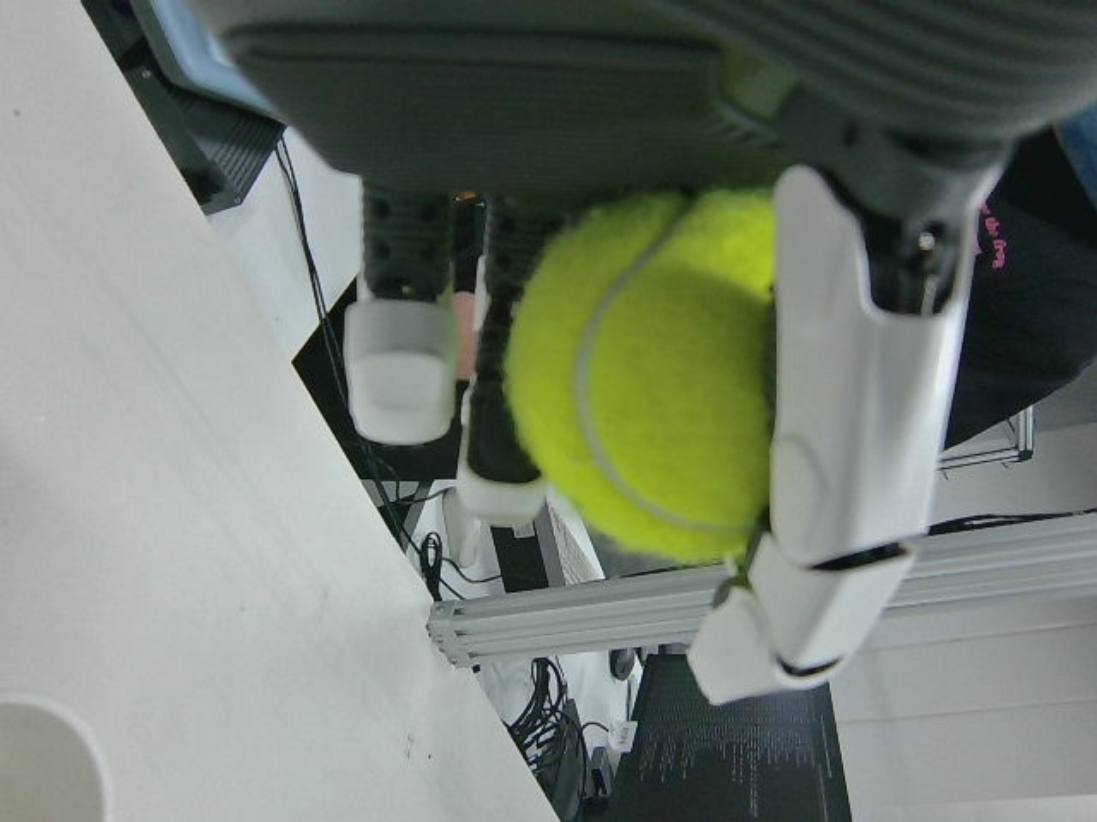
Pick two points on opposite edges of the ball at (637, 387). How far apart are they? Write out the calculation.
Physical size ≈ 5.1 cm
Opposite edges: (636, 551), (640, 195)
Size in pixels = √((640 − 636)² + (551 − 195)²) = 356 px
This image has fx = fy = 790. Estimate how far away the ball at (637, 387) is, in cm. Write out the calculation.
Distance from the camera = focal length × physical size ÷ size in pixels = 790 × 5.1 ÷ 356 = 11.3 cm
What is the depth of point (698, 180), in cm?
9.9
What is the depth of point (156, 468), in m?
0.428
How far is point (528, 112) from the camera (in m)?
0.085
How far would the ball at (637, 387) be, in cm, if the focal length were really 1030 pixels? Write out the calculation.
Distance from the camera = focal length × physical size ÷ size in pixels = 1030 × 5.1 ÷ 356 = 14.8 cm
